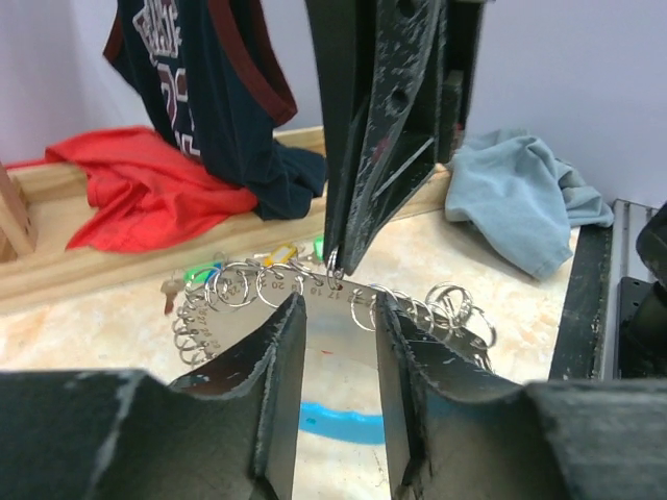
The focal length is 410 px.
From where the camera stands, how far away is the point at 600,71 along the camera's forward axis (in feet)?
1.833

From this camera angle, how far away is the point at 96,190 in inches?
17.40

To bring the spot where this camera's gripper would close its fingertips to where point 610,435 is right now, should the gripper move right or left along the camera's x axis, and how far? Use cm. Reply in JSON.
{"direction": "right", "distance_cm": 2.0}

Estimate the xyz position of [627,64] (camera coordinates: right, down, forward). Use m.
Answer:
(0.387, -0.250, 0.539)

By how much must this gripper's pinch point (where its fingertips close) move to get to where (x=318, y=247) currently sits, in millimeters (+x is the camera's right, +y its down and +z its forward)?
(-26, -23, 356)

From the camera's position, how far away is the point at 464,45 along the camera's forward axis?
0.174 meters

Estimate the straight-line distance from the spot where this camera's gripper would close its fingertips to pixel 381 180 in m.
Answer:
0.067

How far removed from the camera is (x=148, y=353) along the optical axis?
375 millimetres

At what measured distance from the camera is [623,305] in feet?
1.420

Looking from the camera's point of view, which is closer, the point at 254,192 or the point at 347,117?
the point at 347,117

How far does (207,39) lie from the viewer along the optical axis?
33.4 centimetres

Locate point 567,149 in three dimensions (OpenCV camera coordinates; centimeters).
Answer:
(35.7, -15.8, 63.1)

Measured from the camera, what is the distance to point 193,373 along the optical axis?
0.256 feet

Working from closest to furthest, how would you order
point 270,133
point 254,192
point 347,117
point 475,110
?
point 347,117 < point 270,133 < point 254,192 < point 475,110

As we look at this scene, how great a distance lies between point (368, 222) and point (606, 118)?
571 millimetres

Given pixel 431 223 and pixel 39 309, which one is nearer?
pixel 39 309

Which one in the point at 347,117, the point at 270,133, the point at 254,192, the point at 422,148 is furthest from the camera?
the point at 254,192

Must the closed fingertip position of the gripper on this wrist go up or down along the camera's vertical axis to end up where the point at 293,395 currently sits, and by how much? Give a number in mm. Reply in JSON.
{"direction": "down", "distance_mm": 21}

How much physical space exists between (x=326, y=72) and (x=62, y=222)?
508mm

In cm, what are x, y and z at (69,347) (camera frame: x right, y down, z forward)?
(-25.2, 9.0, 37.6)

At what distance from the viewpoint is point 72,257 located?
0.402 m

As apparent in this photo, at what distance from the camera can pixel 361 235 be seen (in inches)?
7.44

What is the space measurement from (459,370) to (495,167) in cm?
52.2

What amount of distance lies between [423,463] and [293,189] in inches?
15.18

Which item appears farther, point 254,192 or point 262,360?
point 254,192

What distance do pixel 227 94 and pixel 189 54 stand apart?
46mm

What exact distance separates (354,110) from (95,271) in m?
0.368
